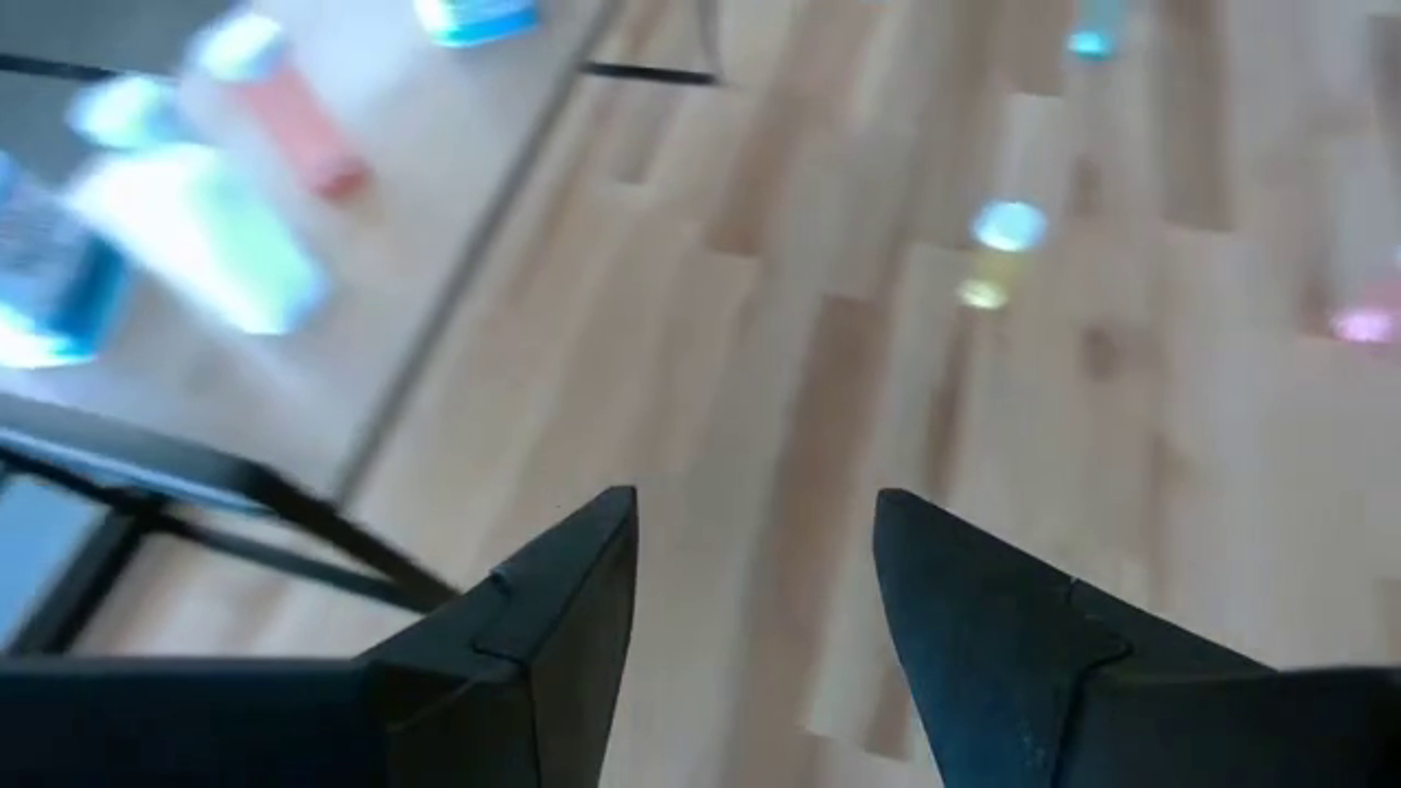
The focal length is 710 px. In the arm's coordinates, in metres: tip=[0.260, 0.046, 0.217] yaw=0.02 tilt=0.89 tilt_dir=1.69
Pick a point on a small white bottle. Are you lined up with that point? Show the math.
Small white bottle: pixel (167, 198)
Where the gripper would land if it went straight down: (792, 713)
Offset right in the image ≈ -0.172 m
Offset up in the image ≈ 0.115 m
Image right, in the arm's axes = (cos(yaw), sin(yaw)) = (cos(0.02), sin(0.02)) = (1.000, 0.020)
Image up, in the arm's axes = (-sin(yaw), cos(yaw)) = (-0.020, 1.000)
Move = offset right * image right + offset up * image up = -0.172 * (1.000, 0.020) + 0.115 * (-0.020, 1.000) = (-0.174, 0.112) m
New position = tip + move = (0.260, 0.046) + (-0.174, 0.112) = (0.086, 0.158) m
Distance to move = sqrt((-0.174)^2 + 0.112^2) = 0.207 m
Lined up (within 0.02 m)? 0.207 >= 0.02, so no
